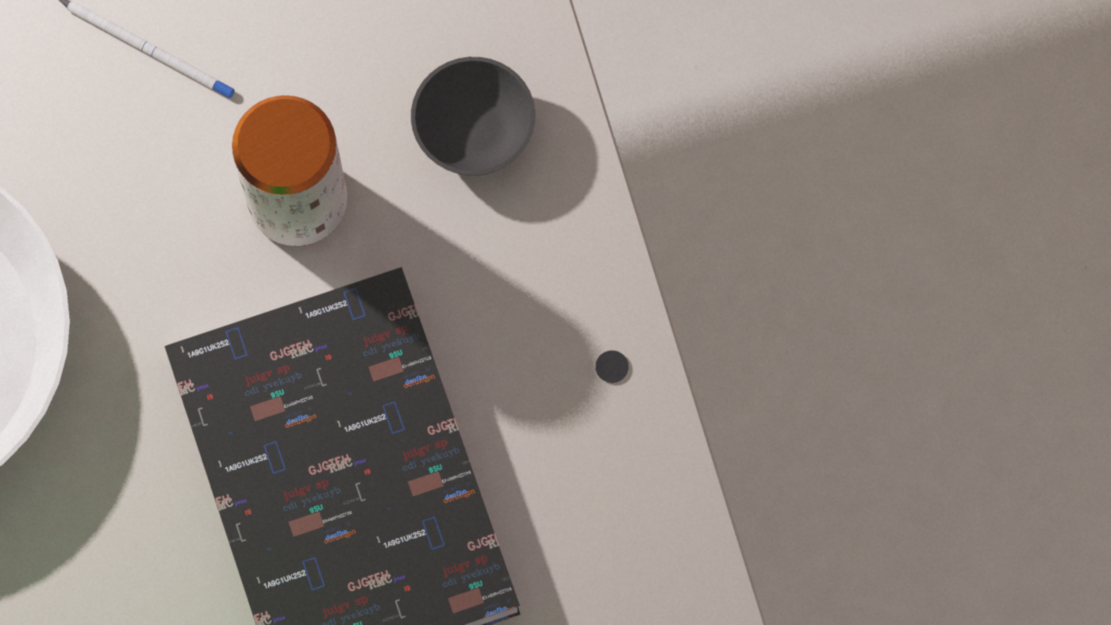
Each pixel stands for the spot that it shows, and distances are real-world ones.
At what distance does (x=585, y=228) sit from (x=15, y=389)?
15.22 inches

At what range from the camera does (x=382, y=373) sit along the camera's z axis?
2.39 m

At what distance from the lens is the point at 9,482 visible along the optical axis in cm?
240.6

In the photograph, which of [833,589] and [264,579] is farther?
[833,589]

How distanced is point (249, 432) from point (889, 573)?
3.235 ft

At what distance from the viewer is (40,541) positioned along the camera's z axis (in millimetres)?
2395

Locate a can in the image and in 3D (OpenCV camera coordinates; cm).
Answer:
(290, 170), at (-16.6, -8.9, 233.3)

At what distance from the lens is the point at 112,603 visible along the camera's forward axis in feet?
7.82

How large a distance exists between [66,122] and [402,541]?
1.217 feet

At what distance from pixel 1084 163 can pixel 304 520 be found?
1.18 meters

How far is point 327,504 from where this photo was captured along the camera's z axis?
237.0cm

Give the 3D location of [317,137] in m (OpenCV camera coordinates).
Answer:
(-0.150, -0.110, 2.339)

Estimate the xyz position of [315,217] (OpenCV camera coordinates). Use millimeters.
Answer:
(-155, -61, 2395)

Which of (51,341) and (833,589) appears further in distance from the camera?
(833,589)

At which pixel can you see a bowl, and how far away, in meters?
[473,116], 2.466 meters

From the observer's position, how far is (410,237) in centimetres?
244.8

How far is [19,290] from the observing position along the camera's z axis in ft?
7.99

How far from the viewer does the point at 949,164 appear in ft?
10.91
